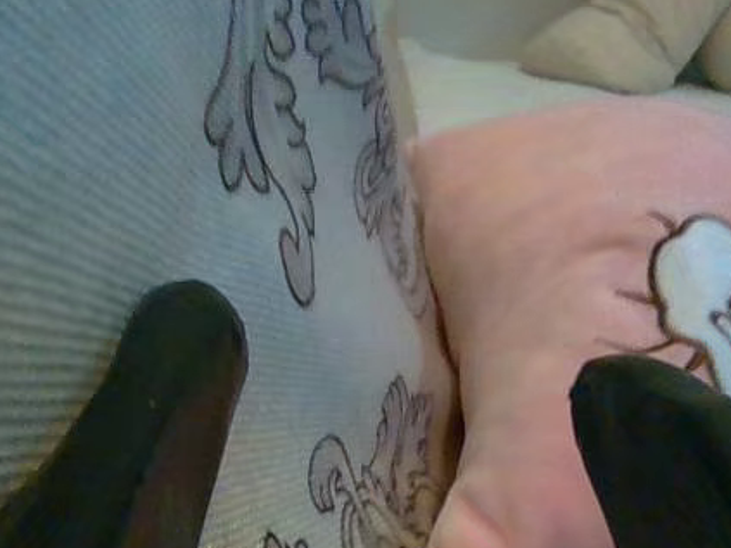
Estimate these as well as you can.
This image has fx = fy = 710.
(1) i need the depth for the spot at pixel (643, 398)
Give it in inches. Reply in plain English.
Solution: Its depth is about 3.4 inches.
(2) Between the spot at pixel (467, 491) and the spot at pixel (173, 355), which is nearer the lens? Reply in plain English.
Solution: The spot at pixel (173, 355) is closest.
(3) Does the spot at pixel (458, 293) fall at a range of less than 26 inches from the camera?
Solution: yes
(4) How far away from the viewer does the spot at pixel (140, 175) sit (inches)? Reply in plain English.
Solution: The camera is 3.9 inches from the spot at pixel (140, 175).
